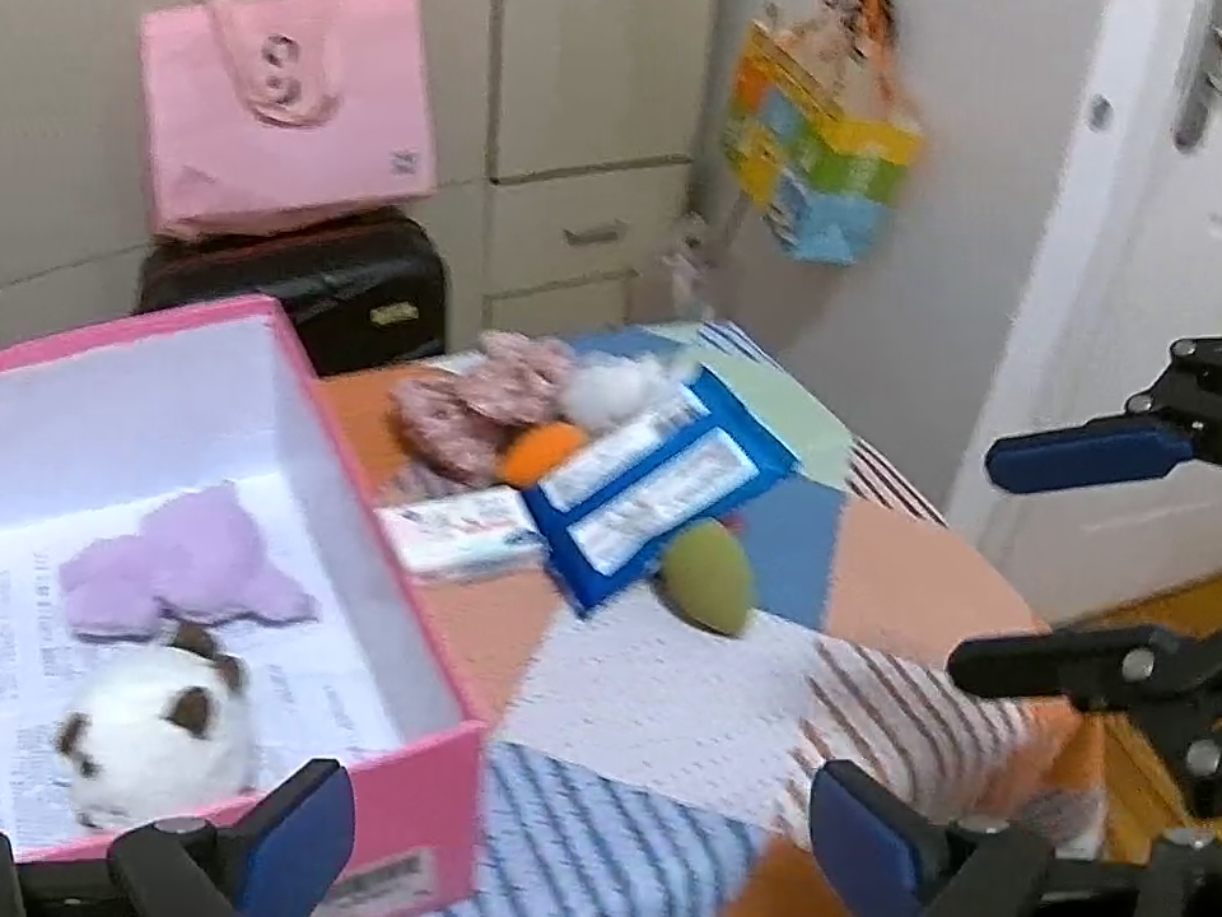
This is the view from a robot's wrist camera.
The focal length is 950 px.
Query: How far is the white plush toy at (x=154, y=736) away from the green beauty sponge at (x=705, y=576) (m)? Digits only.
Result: 0.255
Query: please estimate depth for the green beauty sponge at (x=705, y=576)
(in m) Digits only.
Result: 0.441
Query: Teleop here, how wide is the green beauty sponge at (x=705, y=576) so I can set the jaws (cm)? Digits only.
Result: 4.5
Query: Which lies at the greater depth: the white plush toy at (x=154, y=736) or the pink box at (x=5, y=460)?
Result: pink box
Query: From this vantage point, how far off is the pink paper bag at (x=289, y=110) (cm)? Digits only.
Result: 92.6
